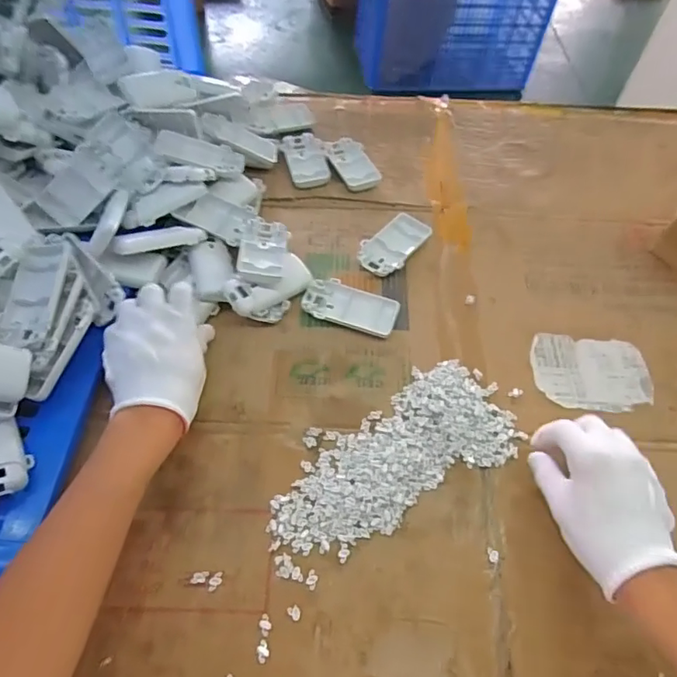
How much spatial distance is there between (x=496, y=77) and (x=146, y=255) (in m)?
1.63

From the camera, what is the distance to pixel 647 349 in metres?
0.56

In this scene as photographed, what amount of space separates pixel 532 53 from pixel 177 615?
1.91m

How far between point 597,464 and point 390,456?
0.16 metres

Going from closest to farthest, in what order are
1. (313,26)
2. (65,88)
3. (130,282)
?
(130,282)
(65,88)
(313,26)

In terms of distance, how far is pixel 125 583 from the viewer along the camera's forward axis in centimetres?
41.3

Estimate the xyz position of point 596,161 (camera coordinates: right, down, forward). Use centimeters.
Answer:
(33.8, -23.1, 70.1)

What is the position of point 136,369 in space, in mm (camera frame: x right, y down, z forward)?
(-166, 26, 438)

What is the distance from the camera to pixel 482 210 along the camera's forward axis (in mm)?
647

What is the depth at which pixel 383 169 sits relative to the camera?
0.68m

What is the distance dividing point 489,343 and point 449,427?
11.5cm

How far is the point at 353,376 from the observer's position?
1.689 ft

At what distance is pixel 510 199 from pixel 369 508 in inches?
16.72

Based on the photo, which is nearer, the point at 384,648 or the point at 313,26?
the point at 384,648

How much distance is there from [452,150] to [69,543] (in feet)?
2.03

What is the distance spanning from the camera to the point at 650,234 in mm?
631

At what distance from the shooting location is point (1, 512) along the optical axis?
1.333 ft

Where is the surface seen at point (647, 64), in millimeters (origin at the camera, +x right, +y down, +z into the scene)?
(722, -642, 1252)

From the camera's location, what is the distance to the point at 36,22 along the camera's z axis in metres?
0.59

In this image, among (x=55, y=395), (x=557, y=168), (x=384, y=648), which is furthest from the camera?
(x=557, y=168)

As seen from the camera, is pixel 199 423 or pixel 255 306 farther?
pixel 255 306

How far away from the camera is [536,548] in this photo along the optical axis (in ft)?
1.43

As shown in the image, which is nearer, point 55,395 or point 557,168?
point 55,395
